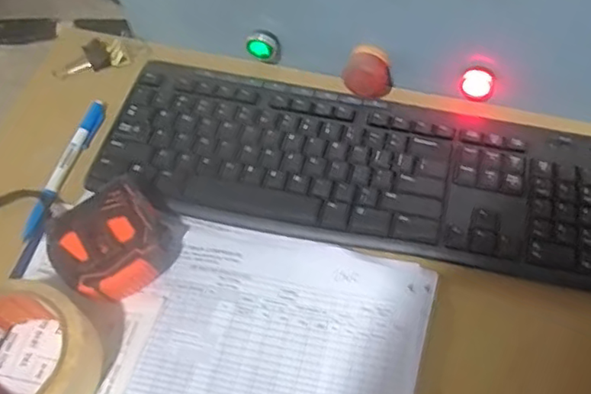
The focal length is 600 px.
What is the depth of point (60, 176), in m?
0.497
